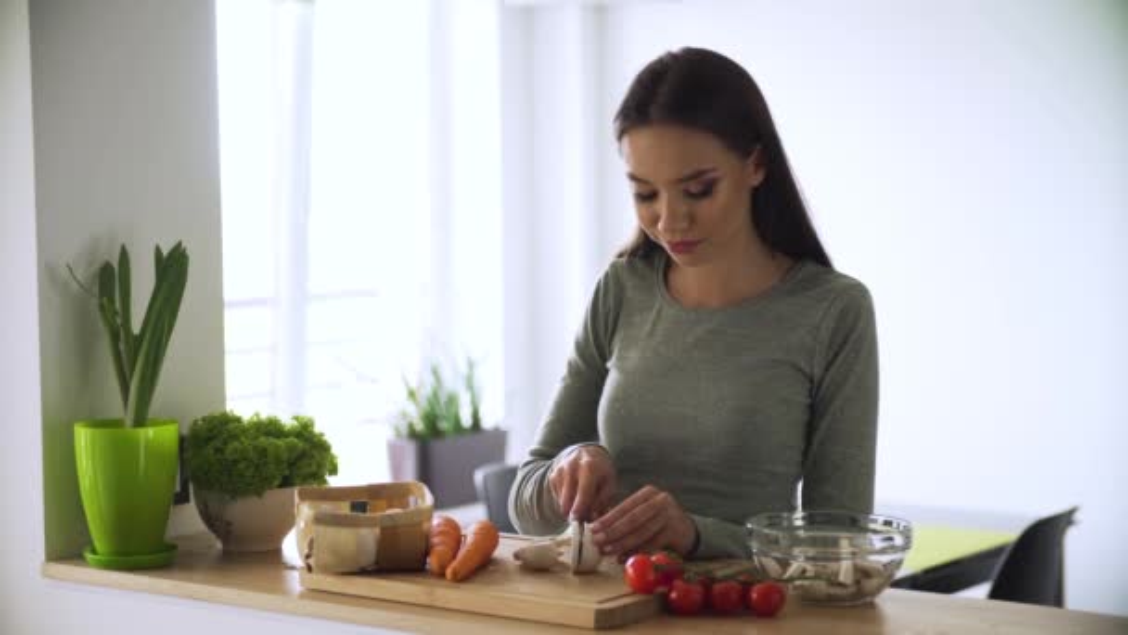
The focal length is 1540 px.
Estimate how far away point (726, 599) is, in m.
1.748
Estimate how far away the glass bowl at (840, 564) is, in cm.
178.1
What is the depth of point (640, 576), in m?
1.764
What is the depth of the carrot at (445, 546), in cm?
192.9
